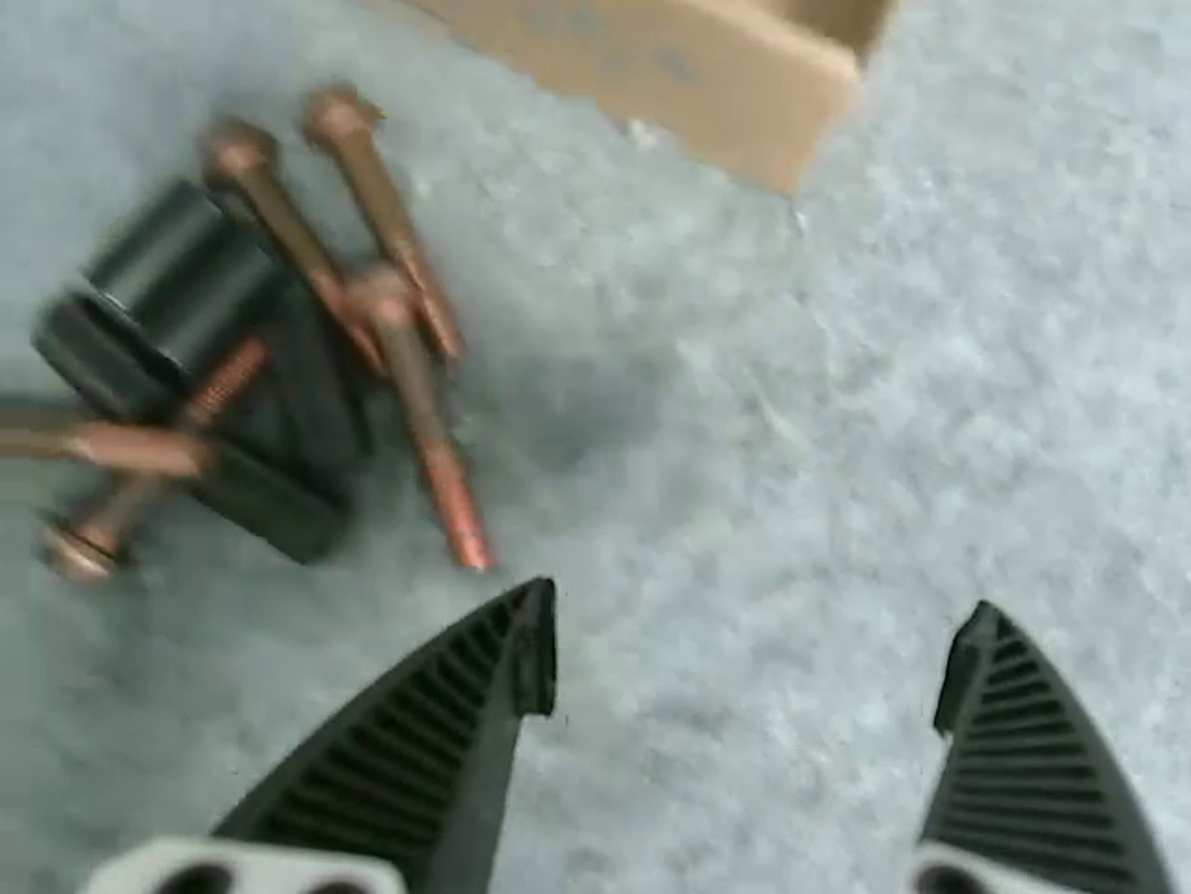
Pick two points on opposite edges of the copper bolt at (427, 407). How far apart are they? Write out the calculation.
Physical size ≈ 7.7 cm
Endpoints: (371, 271), (492, 564)
Size in pixels = √((492 - 371)² + (564 - 271)²) = 317 px
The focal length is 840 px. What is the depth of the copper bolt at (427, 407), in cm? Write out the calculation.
Depth = focal length × physical size / size in pixels = 840 × 7.7 / 317 = 20.4 cm
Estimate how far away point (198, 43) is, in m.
0.23
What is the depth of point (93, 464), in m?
0.19
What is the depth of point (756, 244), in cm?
22.5
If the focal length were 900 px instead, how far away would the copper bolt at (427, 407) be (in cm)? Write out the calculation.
Depth = focal length × physical size / size in pixels = 900 × 7.7 / 317 = 21.9 cm
